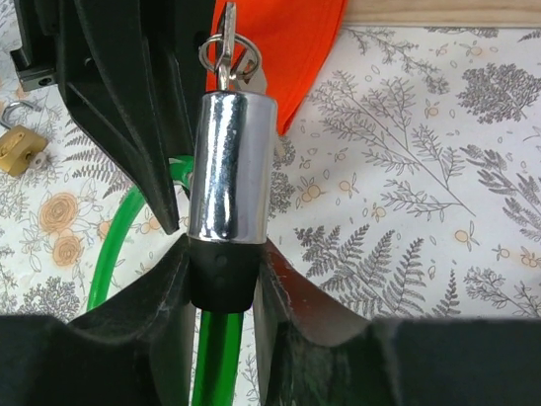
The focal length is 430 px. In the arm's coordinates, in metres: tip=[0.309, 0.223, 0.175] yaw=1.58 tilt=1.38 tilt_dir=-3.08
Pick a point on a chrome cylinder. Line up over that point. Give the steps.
Chrome cylinder: pixel (236, 128)
Where the gripper would land: (224, 244)
Error right in the picture ≈ 0.015 m
Error up in the picture ≈ 0.013 m
Picture right, in the arm's axes = (cos(yaw), sin(yaw)) = (cos(1.58), sin(1.58)) = (-0.009, 1.000)
Picture up, in the arm's axes = (-sin(yaw), cos(yaw)) = (-1.000, -0.009)
Move = error right × picture right + error up × picture up = 0.015 × (-0.009, 1.000) + 0.013 × (-1.000, -0.009) = (-0.013, 0.015) m
Goal = tip + move = (0.309, 0.223) + (-0.013, 0.015) = (0.296, 0.238) m
Distance to move = √((-0.013)² + 0.015²) = 0.01985 m
Lined up before the move (within 0.02 m)? 0.01985 < 0.02, so yes
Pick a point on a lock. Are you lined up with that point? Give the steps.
Lock: pixel (21, 145)
Where the gripper would land: (224, 244)
Error right in the picture ≈ -0.242 m
Error up in the picture ≈ 0.182 m
Picture right, in the arm's axes = (cos(yaw), sin(yaw)) = (cos(1.58), sin(1.58)) = (-0.009, 1.000)
Picture up, in the arm's axes = (-sin(yaw), cos(yaw)) = (-1.000, -0.009)
Move = error right × picture right + error up × picture up = -0.242 × (-0.009, 1.000) + 0.182 × (-1.000, -0.009) = (-0.180, -0.244) m
Goal = tip + move = (0.309, 0.223) + (-0.180, -0.244) = (0.129, -0.021) m
Distance to move = √((-0.180)² + (-0.244)²) = 0.303 m
Lined up (within 0.02 m)? 0.303 ≥ 0.02, so no
